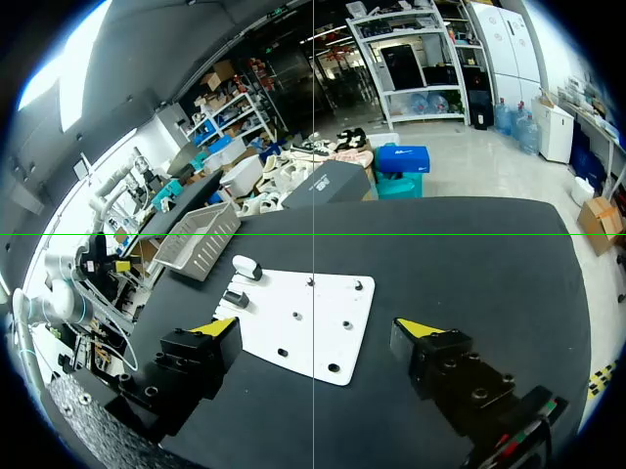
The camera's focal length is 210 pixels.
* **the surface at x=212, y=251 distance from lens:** 0.51 meters
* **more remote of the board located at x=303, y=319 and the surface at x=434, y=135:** the surface at x=434, y=135
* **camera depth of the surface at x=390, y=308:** 0.26 meters
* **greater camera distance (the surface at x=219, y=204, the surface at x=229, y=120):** the surface at x=229, y=120
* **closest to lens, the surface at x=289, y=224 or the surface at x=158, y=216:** the surface at x=289, y=224
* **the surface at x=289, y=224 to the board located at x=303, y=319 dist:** 0.26 meters
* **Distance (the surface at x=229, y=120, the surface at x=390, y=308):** 4.42 meters
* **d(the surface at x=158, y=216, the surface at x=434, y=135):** 3.28 meters
